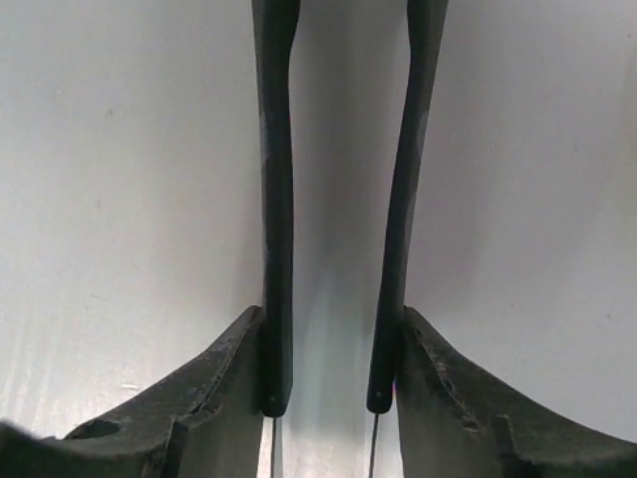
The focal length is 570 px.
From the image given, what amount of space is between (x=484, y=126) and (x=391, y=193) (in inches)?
1.19

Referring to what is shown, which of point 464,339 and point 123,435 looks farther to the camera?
point 464,339

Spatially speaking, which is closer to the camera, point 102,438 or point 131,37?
point 102,438

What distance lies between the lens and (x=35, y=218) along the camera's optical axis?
0.498 feet

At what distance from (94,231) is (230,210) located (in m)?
0.04

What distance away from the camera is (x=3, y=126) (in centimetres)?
14.9

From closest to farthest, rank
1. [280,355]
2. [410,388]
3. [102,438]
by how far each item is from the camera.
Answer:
[102,438]
[410,388]
[280,355]

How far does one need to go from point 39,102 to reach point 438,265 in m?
0.11

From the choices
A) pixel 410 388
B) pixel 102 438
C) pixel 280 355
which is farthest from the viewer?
pixel 280 355

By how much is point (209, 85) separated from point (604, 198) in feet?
0.35

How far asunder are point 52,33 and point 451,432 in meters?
0.14

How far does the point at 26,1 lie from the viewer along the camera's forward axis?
146 millimetres

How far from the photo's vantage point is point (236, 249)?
5.96 inches

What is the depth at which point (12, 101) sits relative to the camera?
0.15m

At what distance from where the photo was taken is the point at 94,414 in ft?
0.52

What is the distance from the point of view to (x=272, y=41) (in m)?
0.14

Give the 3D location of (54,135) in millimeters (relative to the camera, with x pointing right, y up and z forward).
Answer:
(-69, 27, 149)

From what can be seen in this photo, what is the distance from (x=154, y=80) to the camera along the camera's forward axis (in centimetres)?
14.7

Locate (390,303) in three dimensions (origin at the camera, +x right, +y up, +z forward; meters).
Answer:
(0.018, -0.016, 0.143)

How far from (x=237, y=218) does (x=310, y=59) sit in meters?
0.04

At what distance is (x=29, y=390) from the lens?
6.17 inches

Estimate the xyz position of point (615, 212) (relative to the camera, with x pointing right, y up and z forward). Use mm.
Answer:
(80, 7, 148)
